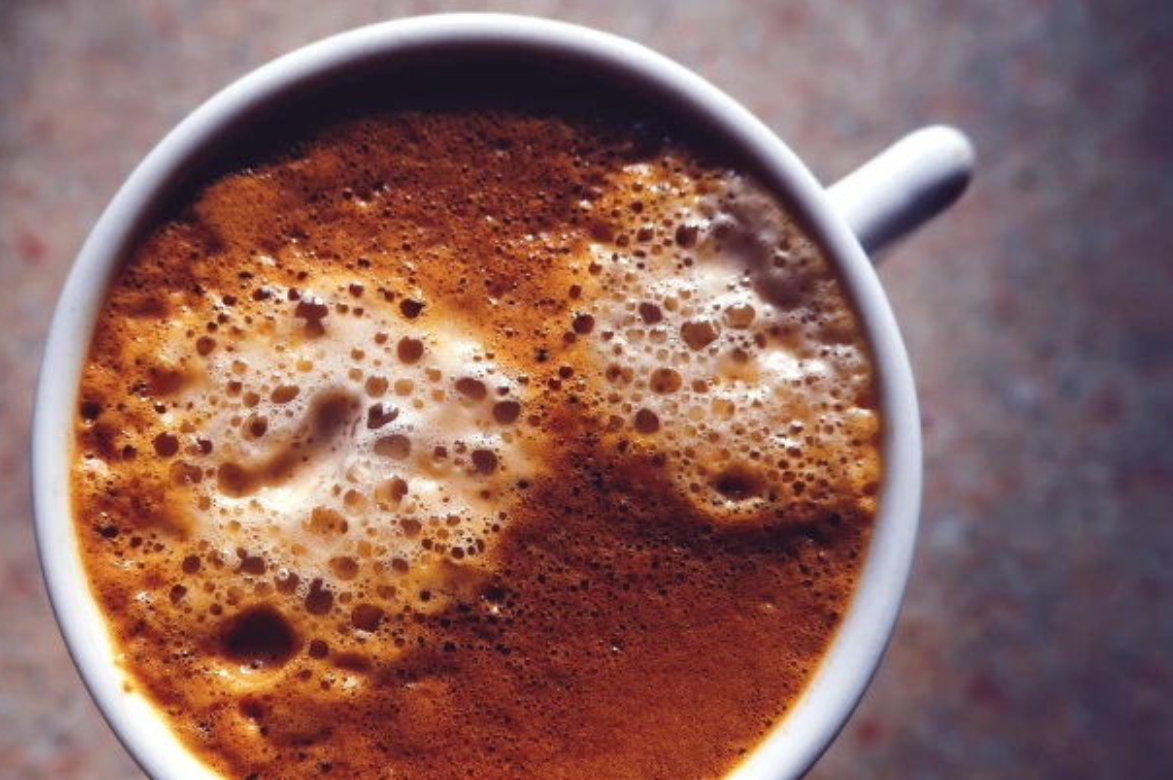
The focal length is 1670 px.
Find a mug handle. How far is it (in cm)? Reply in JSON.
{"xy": [904, 185], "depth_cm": 16.3}
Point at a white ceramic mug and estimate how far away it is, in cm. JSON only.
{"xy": [857, 635], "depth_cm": 15.9}
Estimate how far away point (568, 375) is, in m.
0.163
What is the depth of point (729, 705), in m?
0.162
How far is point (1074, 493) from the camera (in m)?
0.216
